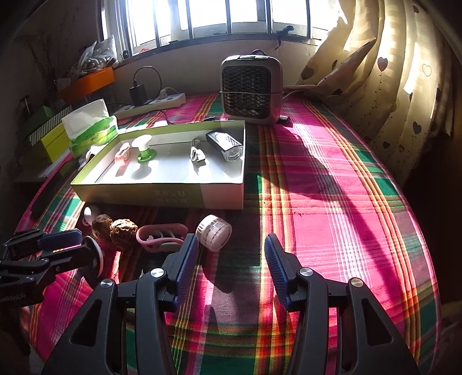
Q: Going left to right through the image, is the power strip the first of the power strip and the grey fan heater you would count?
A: yes
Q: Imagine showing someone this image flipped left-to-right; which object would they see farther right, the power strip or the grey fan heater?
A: the power strip
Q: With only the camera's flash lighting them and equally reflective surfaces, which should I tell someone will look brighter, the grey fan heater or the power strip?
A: the grey fan heater
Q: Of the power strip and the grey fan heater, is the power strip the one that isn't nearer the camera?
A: yes
